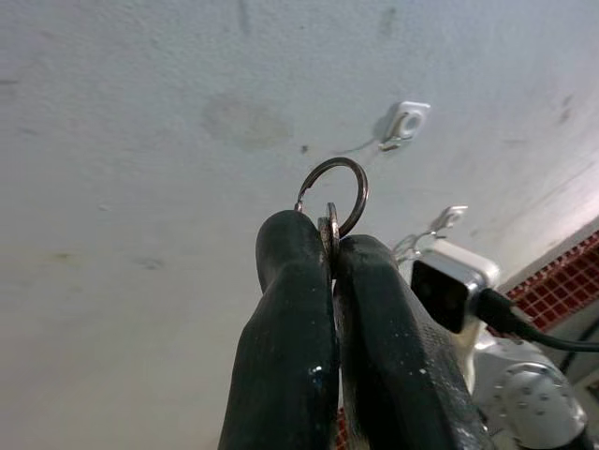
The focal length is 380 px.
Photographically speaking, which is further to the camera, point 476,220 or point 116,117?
point 476,220

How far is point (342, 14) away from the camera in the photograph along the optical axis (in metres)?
0.29

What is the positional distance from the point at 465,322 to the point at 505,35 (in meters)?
0.33

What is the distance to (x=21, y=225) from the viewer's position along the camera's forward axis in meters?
0.29

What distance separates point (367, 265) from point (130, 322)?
0.43 metres

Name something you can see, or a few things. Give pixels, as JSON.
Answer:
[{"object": "key ring", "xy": [334, 192]}]

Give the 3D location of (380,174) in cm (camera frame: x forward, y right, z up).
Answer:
(46.5, 9.4, 6.0)

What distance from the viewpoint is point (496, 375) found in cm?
29.1

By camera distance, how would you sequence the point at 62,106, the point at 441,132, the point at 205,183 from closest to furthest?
the point at 62,106 → the point at 205,183 → the point at 441,132

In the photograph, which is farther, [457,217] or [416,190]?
[457,217]

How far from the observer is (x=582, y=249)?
3.004ft

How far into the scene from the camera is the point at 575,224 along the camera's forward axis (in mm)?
885

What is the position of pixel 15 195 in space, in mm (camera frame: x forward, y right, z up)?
(269, -206, 20)

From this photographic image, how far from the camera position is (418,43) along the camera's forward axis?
35.7 cm

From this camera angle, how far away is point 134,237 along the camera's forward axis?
350 millimetres

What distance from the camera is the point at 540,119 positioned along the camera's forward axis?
0.54 m

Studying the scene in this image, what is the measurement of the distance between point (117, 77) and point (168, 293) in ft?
0.84

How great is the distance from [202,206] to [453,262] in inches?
9.30
